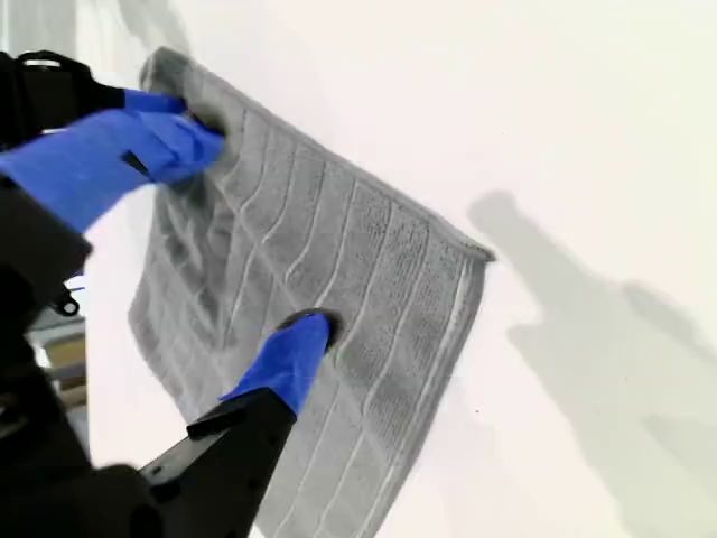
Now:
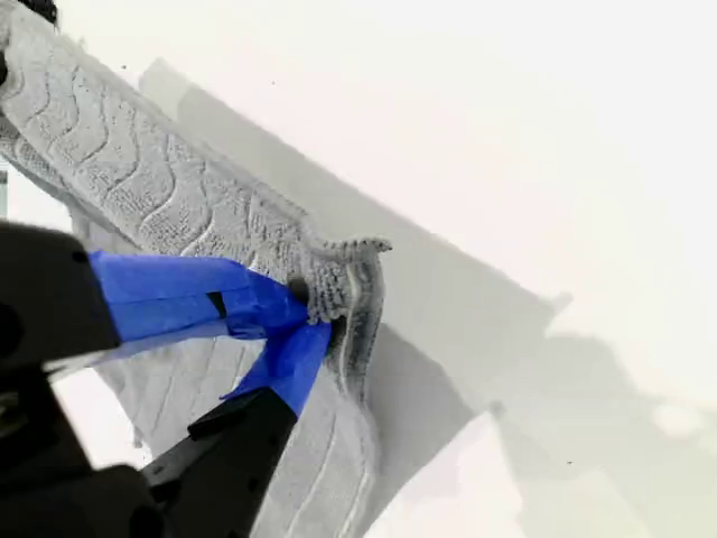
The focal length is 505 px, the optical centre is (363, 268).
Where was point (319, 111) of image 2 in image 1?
out of view
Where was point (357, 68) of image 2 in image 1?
out of view
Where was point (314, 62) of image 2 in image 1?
out of view
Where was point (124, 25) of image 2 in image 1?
out of view
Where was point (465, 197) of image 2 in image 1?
out of view
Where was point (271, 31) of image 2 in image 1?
out of view
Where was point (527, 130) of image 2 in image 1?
out of view
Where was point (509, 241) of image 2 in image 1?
out of view
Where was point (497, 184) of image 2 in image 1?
out of view
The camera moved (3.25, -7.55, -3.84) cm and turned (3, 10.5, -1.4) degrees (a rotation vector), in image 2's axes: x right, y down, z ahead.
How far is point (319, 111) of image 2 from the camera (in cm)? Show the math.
Match in image 1: out of view, so can't triangulate
Depth by eye ≈ 21.0 cm
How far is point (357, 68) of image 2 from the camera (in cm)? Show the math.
Match in image 1: out of view, so can't triangulate
Depth by eye ≈ 19.7 cm
